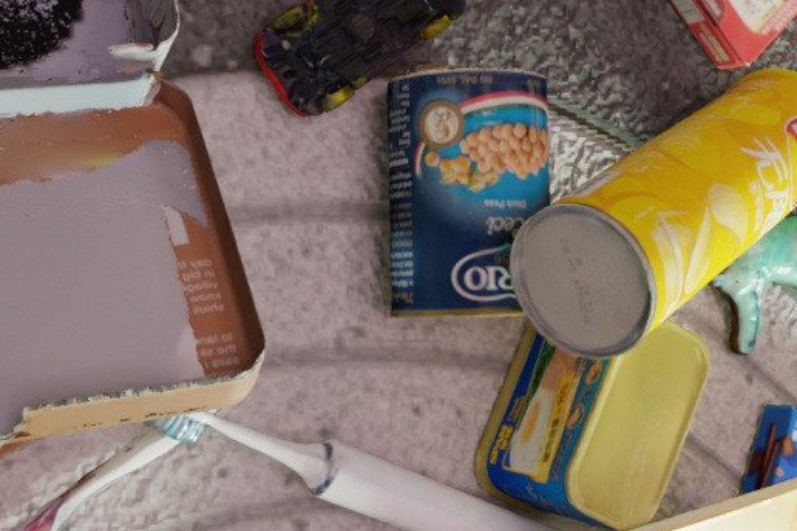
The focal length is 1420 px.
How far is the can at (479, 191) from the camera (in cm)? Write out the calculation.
Edges: (468, 69), (468, 314)
Actual span ≈ 11.2 cm
Span in the image = 314 − 69 = 245 px
Distance from the camera = focal length × actual span ÷ span in the image = 1420 × 11.2 ÷ 245 = 64.9 cm
